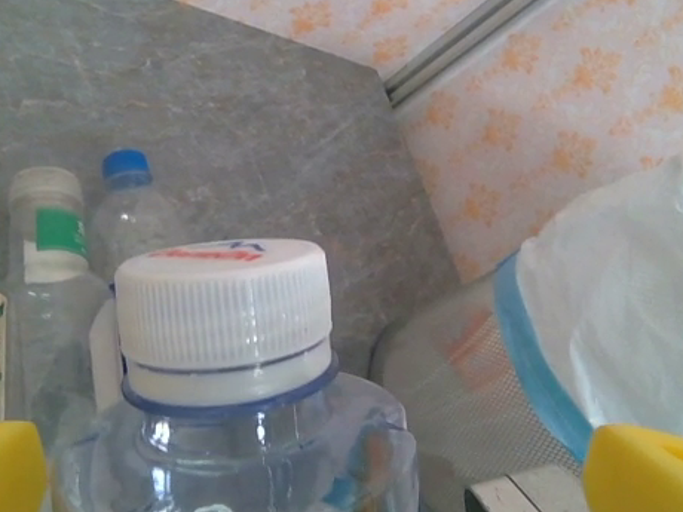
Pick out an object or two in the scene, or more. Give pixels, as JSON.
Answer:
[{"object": "white-capped bottle", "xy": [229, 367]}]

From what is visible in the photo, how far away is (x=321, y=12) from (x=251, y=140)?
0.656ft

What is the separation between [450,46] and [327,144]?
9.78 inches

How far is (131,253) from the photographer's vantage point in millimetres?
342

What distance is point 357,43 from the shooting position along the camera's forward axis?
0.71 m

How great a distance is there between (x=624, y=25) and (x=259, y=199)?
44.5 centimetres

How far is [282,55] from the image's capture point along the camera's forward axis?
62.8 cm

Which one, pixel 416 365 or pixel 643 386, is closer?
pixel 643 386

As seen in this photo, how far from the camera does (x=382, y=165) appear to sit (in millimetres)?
679

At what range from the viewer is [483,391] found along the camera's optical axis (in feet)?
1.37

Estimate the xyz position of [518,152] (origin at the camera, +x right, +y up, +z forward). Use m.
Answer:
(0.214, 0.126, 0.714)

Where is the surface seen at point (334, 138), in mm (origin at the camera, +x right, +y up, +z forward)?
(-8, 128, 632)

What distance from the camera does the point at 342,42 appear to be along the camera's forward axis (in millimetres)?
694

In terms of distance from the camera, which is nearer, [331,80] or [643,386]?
[643,386]

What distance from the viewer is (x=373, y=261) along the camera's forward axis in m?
0.59

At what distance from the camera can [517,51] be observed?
714mm

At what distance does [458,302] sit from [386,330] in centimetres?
8.7

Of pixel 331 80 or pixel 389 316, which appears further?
pixel 331 80
